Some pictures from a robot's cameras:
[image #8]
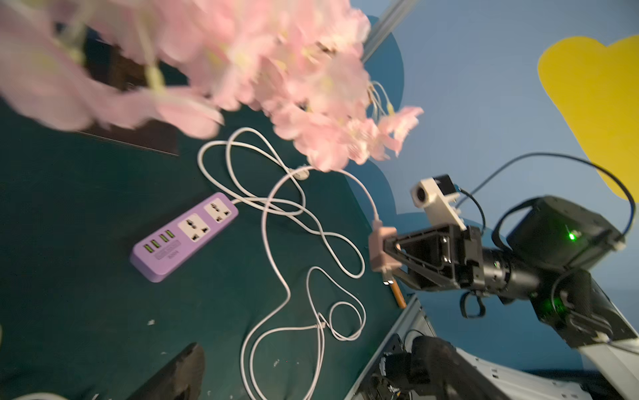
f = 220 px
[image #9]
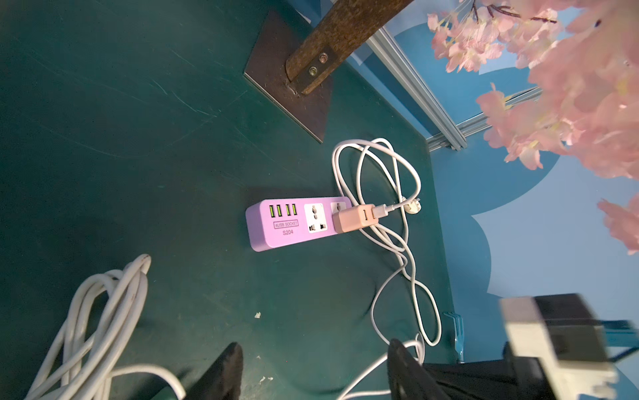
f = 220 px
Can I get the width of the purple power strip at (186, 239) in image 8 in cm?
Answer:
About 5.1 cm
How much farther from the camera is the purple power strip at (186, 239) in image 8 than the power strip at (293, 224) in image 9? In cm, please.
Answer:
6.3 cm
